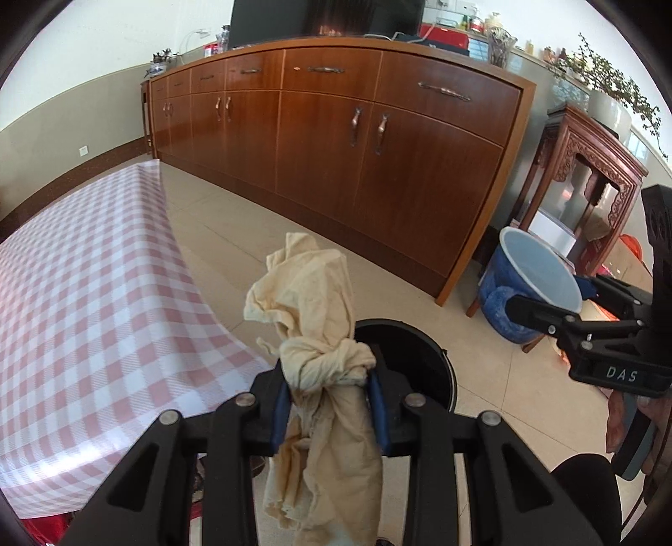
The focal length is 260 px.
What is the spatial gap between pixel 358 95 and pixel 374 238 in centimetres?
48.7

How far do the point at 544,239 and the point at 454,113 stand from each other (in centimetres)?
54.9

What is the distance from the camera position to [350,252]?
97.9 cm

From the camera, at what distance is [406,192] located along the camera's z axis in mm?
706

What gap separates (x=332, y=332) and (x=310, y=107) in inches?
34.21

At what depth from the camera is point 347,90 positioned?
60.9 centimetres

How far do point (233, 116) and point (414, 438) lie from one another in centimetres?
127.0

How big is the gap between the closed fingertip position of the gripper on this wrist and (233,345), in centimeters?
7.5

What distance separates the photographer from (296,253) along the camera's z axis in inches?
4.99

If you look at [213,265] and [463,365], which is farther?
[213,265]

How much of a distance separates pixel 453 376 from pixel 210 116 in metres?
1.451

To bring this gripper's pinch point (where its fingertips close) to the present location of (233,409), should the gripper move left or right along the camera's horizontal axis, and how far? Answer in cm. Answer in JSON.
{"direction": "left", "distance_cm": 2.9}

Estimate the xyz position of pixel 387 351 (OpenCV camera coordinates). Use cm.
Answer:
(12.0, 13.1, 49.9)

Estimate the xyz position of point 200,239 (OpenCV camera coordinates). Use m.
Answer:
(-0.521, -0.190, 0.941)

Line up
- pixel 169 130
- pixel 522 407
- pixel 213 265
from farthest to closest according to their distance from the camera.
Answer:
pixel 169 130 > pixel 213 265 > pixel 522 407

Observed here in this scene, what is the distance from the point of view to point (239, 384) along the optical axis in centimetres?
13.8

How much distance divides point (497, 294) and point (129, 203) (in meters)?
0.422

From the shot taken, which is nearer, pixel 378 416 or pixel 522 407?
pixel 378 416

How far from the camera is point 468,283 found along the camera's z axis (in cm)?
95.3

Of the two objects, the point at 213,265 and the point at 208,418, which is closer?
the point at 208,418

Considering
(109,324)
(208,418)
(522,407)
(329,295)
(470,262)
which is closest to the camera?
(208,418)

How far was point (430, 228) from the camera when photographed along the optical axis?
0.725 meters

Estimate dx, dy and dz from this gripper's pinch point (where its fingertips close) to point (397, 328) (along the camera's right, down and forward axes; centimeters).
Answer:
(12.5, 4.1, 32.0)

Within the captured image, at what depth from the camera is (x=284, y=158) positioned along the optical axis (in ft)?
2.973

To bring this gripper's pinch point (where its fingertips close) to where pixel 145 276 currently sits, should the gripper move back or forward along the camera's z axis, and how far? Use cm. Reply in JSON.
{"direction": "forward", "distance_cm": 4.5}

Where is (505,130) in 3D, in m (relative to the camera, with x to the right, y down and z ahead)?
(0.434, -0.383, 0.430)

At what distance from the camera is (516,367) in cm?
67.8
